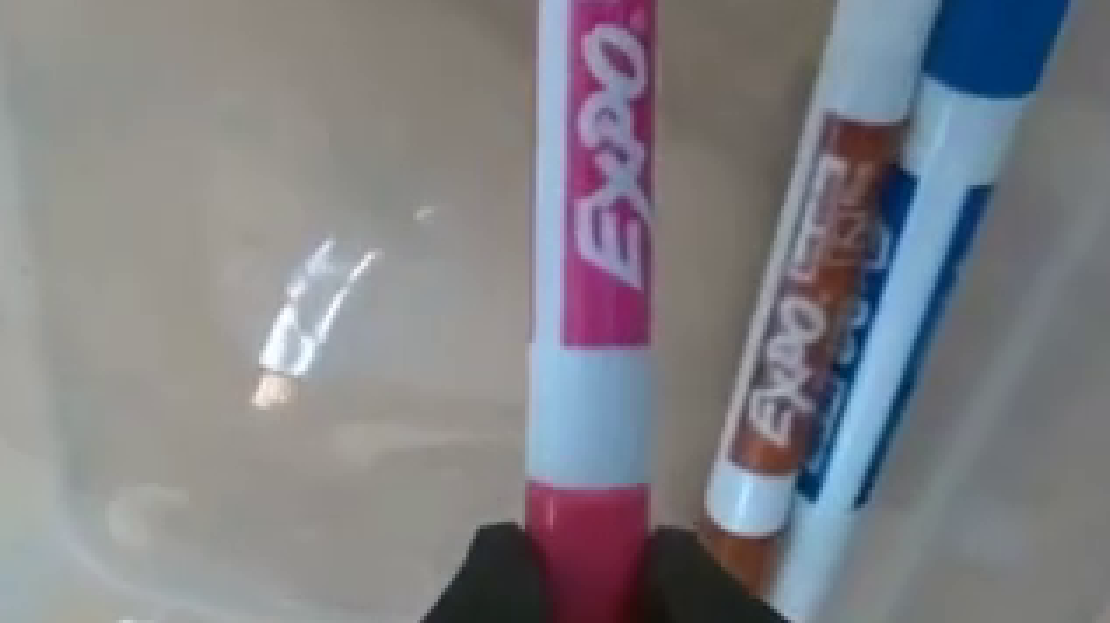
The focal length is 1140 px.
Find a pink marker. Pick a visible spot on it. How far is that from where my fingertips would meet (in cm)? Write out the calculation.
Where the fingertips would meet: pixel (602, 570), depth ≈ 10.9 cm
Pink marker: pixel (586, 281), depth ≈ 9.7 cm
Forward = object depth - fingertip depth = 9.7 - 10.9 = -1.2 cm
Right of the fingertips ≈ -0.3 cm
Down from the fingertips ≈ -2.7 cm
Distance = √(forward² + right² + down²) = √((-1.2)² + (-0.3)² + (-2.7)²) = 3.0 cm
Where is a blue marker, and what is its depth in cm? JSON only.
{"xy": [982, 71], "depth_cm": 11.0}
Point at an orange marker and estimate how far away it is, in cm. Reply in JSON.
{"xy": [842, 211], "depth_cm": 12.2}
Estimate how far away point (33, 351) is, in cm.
17.3
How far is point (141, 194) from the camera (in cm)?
15.2
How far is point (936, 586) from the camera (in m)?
0.172
